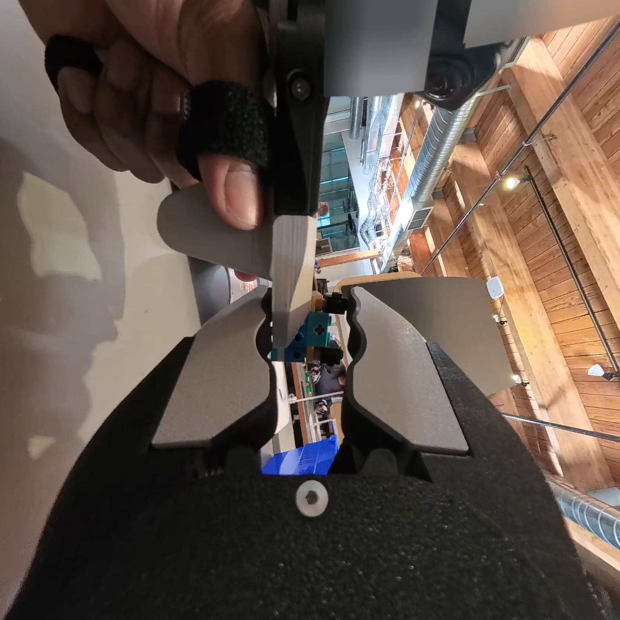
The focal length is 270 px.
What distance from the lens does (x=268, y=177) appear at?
3.76 inches

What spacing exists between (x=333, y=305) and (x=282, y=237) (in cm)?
4.3

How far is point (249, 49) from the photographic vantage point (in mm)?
87

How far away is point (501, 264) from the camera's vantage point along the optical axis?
3.38 meters

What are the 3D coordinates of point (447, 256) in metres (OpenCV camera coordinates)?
(2.394, -0.940, 4.748)

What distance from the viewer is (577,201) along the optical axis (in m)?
2.17

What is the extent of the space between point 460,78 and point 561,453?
4109 millimetres

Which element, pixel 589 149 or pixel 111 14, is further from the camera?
pixel 589 149

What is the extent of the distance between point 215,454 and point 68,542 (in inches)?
1.02

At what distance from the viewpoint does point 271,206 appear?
0.329 ft

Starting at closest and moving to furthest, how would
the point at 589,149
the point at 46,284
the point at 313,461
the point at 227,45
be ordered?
the point at 227,45
the point at 46,284
the point at 313,461
the point at 589,149

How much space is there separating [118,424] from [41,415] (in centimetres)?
8.6

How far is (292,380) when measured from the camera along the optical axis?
1.83 metres

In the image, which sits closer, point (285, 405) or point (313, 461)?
point (313, 461)

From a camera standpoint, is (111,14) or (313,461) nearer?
(111,14)

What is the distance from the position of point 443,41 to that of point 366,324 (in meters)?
0.12

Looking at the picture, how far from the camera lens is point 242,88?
0.266 ft

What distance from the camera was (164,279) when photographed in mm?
224

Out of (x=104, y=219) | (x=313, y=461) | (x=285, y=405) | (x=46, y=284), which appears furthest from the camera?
(x=285, y=405)

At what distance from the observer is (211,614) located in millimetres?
38

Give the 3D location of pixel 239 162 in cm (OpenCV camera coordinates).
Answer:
(-2.3, -4.7, 8.8)

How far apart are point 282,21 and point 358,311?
9.6 centimetres

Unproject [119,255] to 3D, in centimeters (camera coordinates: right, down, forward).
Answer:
(-12.3, -3.5, 17.9)
